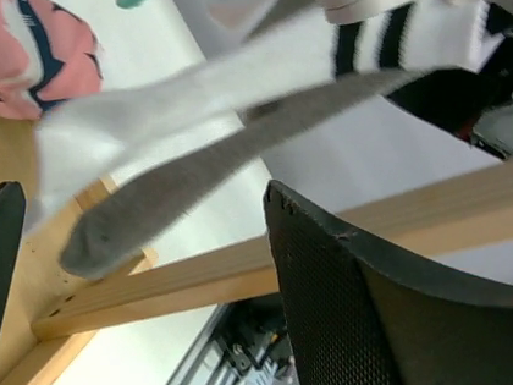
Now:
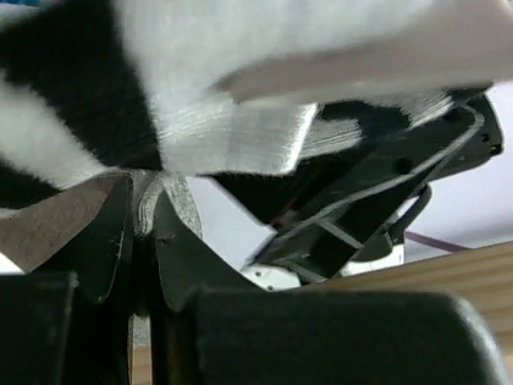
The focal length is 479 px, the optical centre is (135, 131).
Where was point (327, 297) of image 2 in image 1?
on the gripper
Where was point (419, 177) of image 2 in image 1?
out of view
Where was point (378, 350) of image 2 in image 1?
on the gripper
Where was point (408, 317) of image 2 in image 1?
on the gripper
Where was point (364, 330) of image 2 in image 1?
on the gripper
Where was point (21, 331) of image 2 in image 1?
on the gripper
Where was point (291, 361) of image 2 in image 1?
on the gripper
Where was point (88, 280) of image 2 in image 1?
on the gripper
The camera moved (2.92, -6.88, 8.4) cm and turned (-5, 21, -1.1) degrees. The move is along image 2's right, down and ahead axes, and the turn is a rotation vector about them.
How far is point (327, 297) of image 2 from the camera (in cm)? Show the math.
Match in image 1: it moves with the camera, so can't triangulate
Depth ≈ 3.4 cm
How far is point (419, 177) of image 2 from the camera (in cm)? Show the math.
Match in image 1: out of view, so can't triangulate
Depth ≈ 22.1 cm
